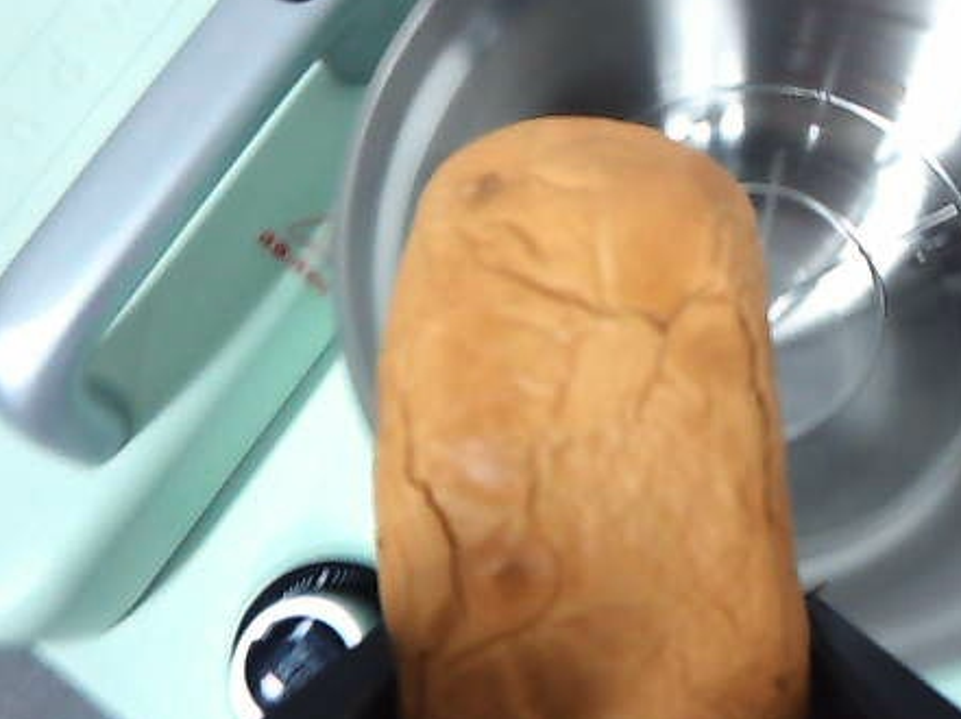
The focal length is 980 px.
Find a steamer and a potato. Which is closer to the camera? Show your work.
Steamer: at (916, 249), depth ≈ 22.4 cm
Potato: at (589, 510), depth ≈ 9.8 cm
Comparison: 9.8 < 22.4
Closer: potato
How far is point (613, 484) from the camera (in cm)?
9.9
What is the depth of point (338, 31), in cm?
21.0
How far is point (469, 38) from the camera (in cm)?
19.1
